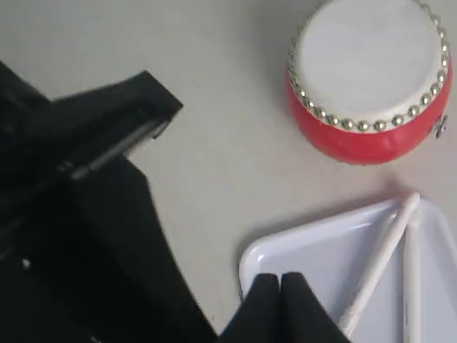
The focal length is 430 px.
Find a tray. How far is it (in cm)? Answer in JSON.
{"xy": [330, 250], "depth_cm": 41.5}
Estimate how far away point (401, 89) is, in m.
0.332
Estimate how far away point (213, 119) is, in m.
0.482
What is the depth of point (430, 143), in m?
0.425
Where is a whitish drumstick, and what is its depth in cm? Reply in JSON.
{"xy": [374, 272], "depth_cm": 39.1}
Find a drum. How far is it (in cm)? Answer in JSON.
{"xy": [370, 71], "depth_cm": 34.1}
